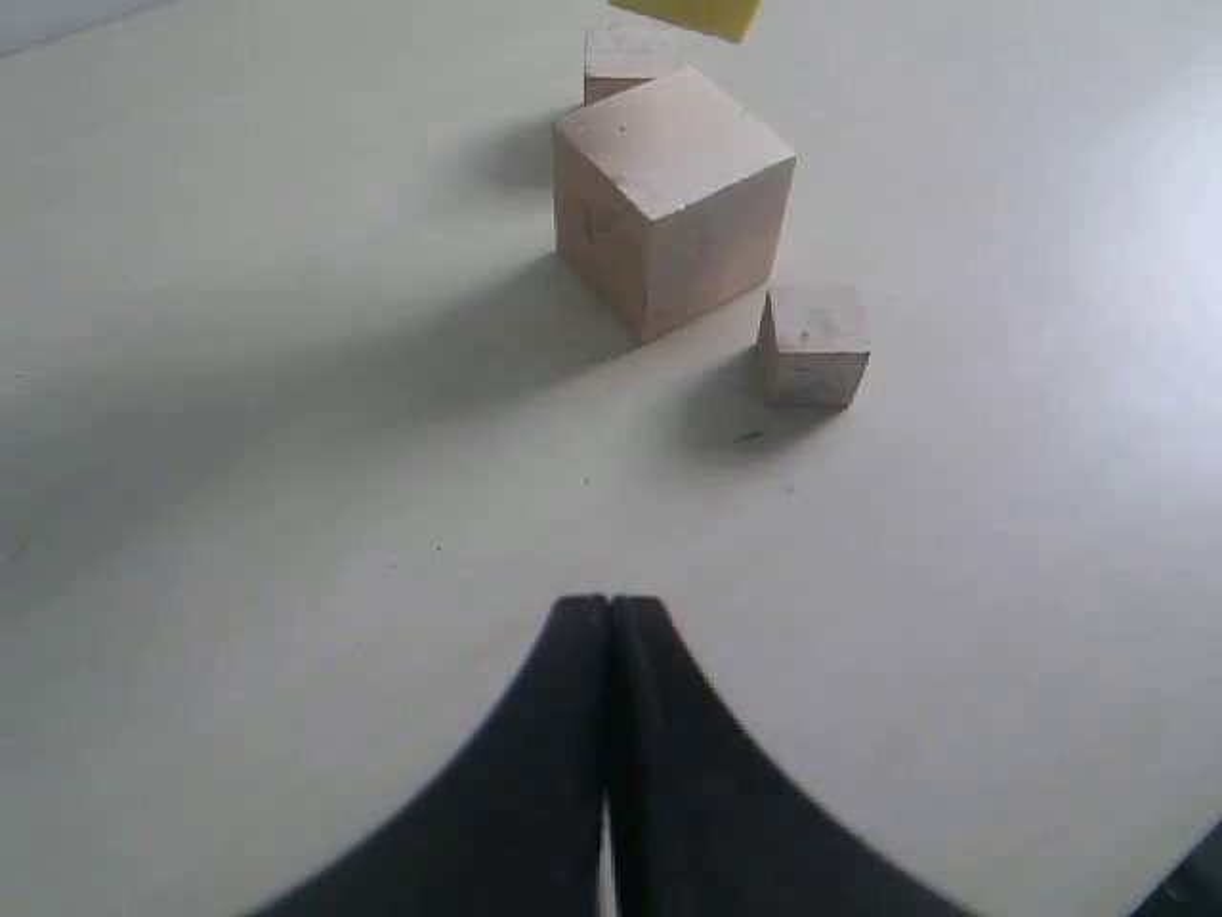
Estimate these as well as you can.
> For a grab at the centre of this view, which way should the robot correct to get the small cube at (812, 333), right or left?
right
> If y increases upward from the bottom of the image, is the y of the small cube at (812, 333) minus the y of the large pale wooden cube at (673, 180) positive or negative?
negative
